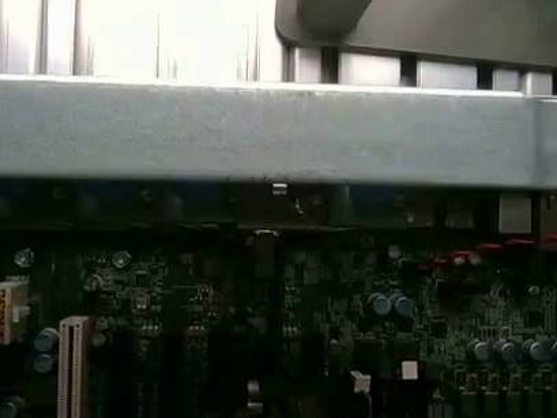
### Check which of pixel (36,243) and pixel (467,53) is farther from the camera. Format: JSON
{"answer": "pixel (467,53)"}

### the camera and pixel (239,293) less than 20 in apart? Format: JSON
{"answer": true}

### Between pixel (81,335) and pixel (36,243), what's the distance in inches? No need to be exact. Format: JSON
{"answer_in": 2}

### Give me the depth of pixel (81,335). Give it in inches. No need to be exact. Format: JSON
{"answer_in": 8}

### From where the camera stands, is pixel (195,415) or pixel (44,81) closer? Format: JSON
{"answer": "pixel (44,81)"}

